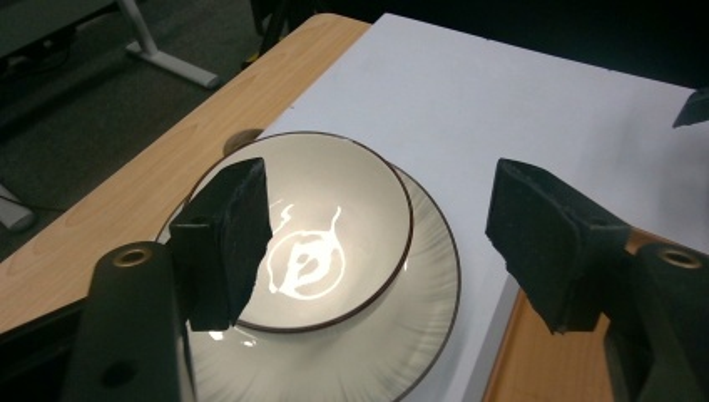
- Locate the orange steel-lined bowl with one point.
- I don't see any orange steel-lined bowl in this image.
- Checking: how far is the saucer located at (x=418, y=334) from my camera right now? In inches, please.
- roughly 7.7 in
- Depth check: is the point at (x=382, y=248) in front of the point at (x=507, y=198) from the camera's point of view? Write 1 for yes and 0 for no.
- 0
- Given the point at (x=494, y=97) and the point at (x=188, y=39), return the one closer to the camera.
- the point at (x=494, y=97)
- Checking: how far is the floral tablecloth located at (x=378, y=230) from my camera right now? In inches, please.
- I don't see the floral tablecloth anywhere in the frame.
